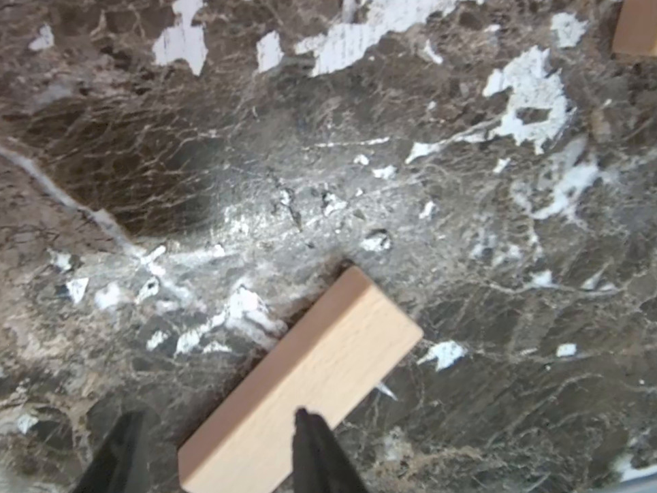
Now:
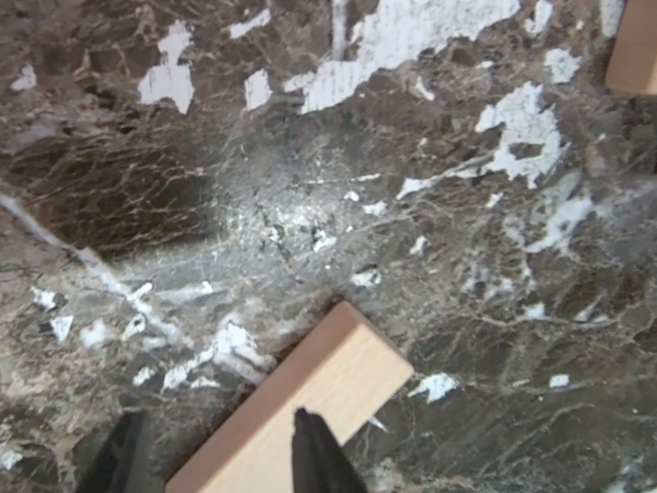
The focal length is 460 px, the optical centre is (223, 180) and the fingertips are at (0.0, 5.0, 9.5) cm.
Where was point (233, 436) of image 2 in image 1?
[244, 403]
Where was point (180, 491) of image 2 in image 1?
[192, 456]
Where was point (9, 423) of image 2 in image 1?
[24, 386]
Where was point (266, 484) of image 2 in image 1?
[276, 449]
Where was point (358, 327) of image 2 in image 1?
[367, 293]
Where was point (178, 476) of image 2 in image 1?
[190, 441]
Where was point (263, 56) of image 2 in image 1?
[275, 18]
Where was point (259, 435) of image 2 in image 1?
[269, 400]
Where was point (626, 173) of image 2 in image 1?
[632, 140]
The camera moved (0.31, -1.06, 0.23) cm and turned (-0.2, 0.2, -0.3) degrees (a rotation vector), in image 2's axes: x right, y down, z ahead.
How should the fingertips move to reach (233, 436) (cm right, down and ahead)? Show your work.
Same point in image 1: (244, 403)
Lens distortion: small
Corrected for the turn = (244, 403) rotated by (0.2, -0.2, 0.3) degrees = (241, 401)
Shift in y = 401 − 436 = -35 px
Pixels from centre = 401 − 180 = 221 px
Depth = (focal length × move down − pixels from centre × move ahead) ÷ shift = (460 × (-1.06) − 221 × 0.23) ÷ (-35) = (-487.6 − 50.83) ÷ (-35) = -538.43 ÷ (-35) = 15.4 cm
Right of the camera ≈ 0.3 cm
Down from the camera ≈ 8.0 cm
Offset = (right, down, depth) − fingertips = (0.3, 8.0, 15.4) − (0.0, 5.0, 9.5) = (0.3, 3.0, 5.9) cm
Between the fingers? no
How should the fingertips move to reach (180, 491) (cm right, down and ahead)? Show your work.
Same point in image 1: (192, 456)
Lens distortion: small
Corrected for the turn = (192, 456) rotated by (0.2, -0.2, 0.3) degrees = (189, 454)
Shift in y = 454 − 491 = -37 px
Pixels from centre = 454 − 180 = 274 px
Depth = (focal length × move down − pixels from centre × move ahead) ÷ shift = (460 × (-1.06) − 274 × 0.23) ÷ (-37) = (-487.6 − 63.02) ÷ (-37) = -550.62 ÷ (-37) = 14.9 cm
Right of the camera ≈ -1.4 cm
Down from the camera ≈ 9.4 cm
Offset = (right, down, depth) − fingertips = (-1.4, 9.4, 14.9) − (0.0, 5.0, 9.5) = (-1.4, 4.4, 5.4) cm
Between the fingers? no
